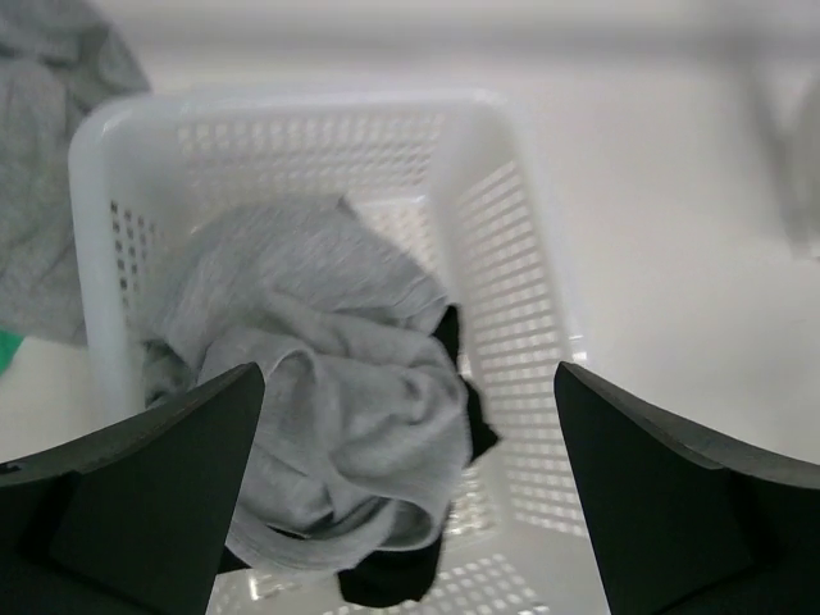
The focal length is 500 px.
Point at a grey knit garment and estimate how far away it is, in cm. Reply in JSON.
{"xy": [286, 287], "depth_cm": 26.6}
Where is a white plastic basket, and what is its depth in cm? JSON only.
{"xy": [440, 167], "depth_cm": 36.9}
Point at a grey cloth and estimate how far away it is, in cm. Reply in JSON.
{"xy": [64, 63], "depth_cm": 32.9}
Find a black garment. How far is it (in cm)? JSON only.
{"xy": [388, 577], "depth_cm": 30.2}
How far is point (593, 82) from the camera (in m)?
0.473
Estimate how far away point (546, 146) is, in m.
0.448
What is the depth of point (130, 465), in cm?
8.1
